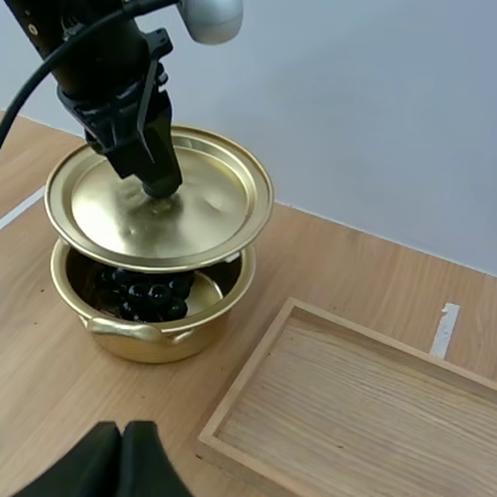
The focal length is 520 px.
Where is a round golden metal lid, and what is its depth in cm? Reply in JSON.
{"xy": [103, 212], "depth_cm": 38.4}
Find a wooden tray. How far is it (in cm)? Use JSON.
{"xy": [467, 481], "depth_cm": 35.6}
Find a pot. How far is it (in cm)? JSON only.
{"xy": [67, 271], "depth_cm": 41.8}
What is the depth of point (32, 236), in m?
0.548
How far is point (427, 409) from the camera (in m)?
0.394
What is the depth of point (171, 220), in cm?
38.0
